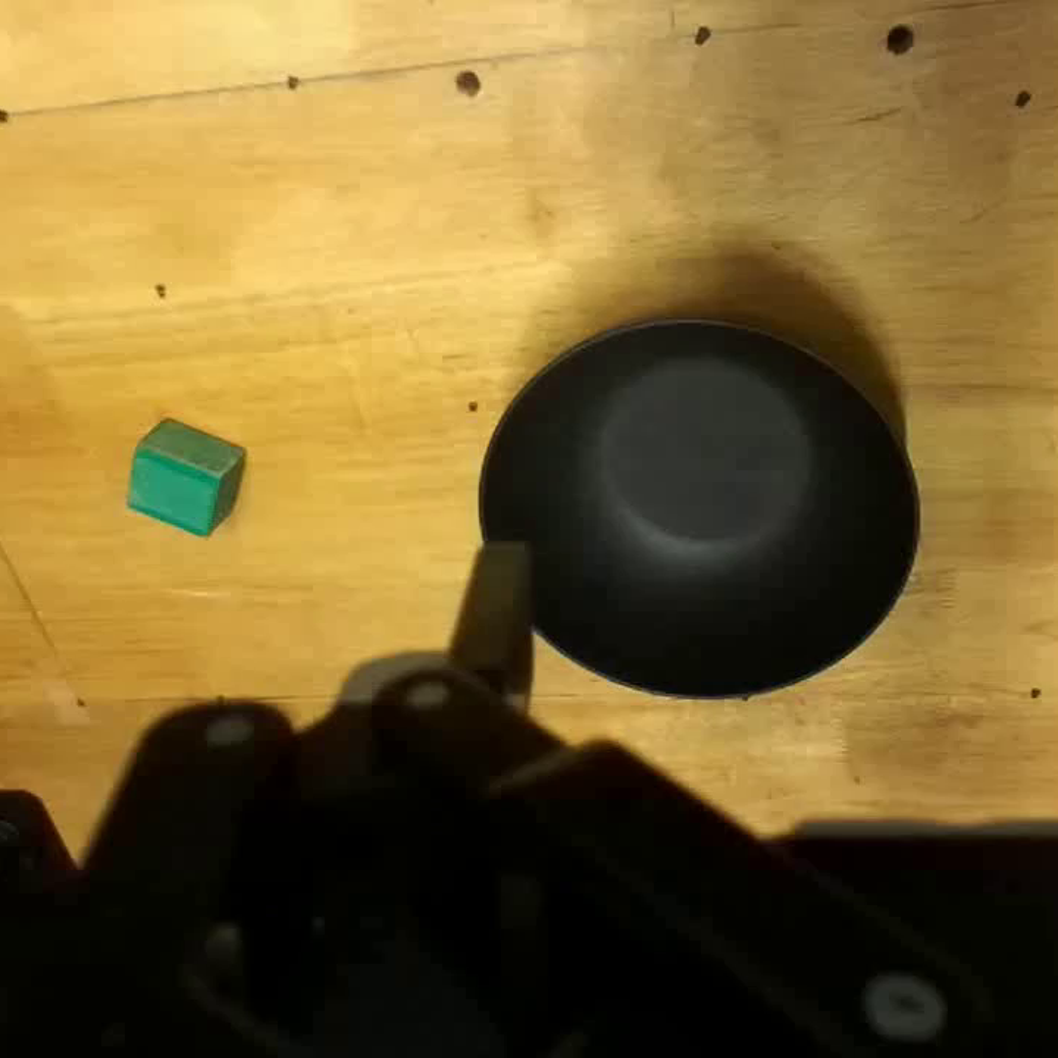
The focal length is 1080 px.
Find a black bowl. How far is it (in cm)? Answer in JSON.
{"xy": [703, 626], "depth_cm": 50.5}
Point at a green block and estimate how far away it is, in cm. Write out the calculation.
Position in the image: (185, 478)
Edge pixels: (166, 523), (203, 430)
Apparent span = √((203 - 166)² + (523 - 430)²) = 100 px
Physical span ≈ 4.8 cm
Depth = focal length · physical span / apparent span = 1080 · 4.8 / 100 = 51.8 cm
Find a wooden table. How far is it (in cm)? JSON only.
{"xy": [335, 354], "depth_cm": 49.7}
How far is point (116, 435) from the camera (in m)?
0.536
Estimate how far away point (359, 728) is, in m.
0.113
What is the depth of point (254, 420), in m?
0.520
